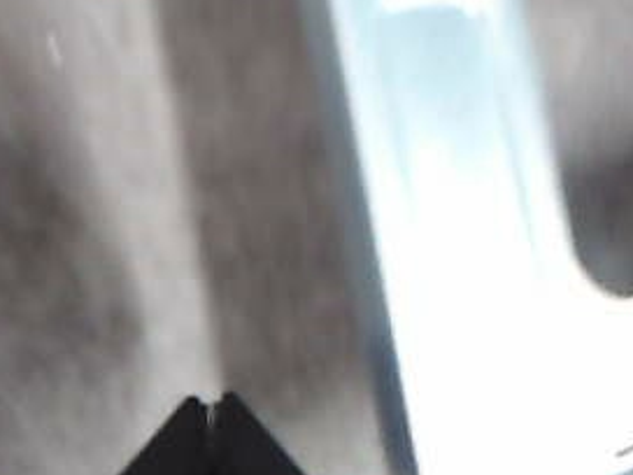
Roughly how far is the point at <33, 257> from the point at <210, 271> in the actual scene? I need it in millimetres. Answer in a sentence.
The vector from the point at <33, 257> to the point at <210, 271> has a length of 27 millimetres.
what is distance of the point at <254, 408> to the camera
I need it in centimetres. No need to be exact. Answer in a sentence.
The distance between the lens and the point at <254, 408> is 16 centimetres.
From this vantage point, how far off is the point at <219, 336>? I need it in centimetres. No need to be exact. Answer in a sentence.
The point at <219, 336> appears at a camera distance of 15 centimetres.
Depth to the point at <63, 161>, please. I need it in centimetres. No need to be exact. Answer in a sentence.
From where the picture was taken, the point at <63, 161> is about 14 centimetres away.
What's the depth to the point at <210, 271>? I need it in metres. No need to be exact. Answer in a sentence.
The distance from the camera to the point at <210, 271> is 0.15 metres.
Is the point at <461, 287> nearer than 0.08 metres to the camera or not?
No.
